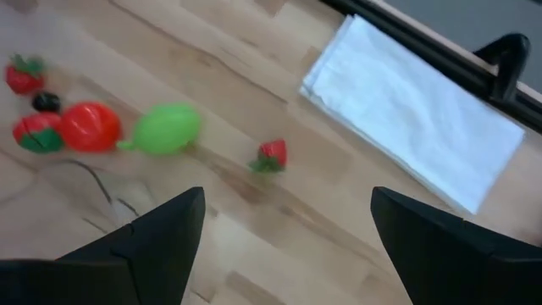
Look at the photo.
Q1. To get the small strawberry near (271, 155) sliding away from the red tomato near (90, 126), which side of it do I hit, left or right, camera view?
A1. left

Q2. If a cursor moved straight across the picture from left to right, would it pass the small strawberry near (271, 155) before the red tomato near (90, 126)?
A2. no

